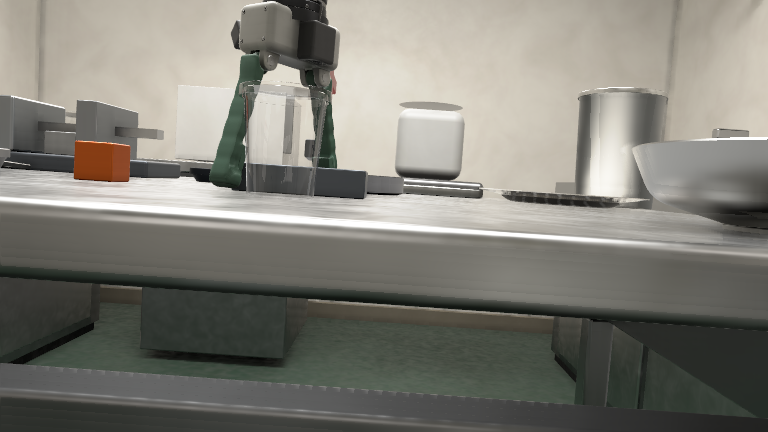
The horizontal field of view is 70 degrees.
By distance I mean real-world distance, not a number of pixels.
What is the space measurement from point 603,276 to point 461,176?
3.491 metres

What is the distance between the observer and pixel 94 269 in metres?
0.257

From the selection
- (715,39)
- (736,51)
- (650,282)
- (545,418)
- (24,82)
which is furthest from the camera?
(24,82)

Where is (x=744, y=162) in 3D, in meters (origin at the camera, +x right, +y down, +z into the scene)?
(0.227, -0.034, 0.347)

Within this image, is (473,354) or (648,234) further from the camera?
(473,354)

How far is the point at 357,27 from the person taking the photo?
3655mm

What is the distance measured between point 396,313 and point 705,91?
2.308m

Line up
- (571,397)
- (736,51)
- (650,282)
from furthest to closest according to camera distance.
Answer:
(736,51) → (571,397) → (650,282)

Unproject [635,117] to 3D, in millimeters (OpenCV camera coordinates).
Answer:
(460, -180, 1010)

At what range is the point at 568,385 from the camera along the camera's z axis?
2719 mm

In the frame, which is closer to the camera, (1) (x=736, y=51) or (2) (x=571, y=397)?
(2) (x=571, y=397)

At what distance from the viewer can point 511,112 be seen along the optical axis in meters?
3.676

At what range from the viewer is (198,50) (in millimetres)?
3678

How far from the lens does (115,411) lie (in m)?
0.281

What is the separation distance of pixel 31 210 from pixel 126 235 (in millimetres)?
46

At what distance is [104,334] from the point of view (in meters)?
3.020

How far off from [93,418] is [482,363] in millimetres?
2856

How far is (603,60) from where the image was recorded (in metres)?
3.647

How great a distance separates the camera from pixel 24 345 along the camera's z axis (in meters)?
2.467

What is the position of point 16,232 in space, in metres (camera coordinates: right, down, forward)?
(-0.170, 0.008, 0.256)

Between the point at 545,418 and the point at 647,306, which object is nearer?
the point at 647,306

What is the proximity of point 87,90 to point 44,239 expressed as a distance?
13.116ft

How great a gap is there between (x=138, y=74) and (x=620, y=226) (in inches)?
153.68
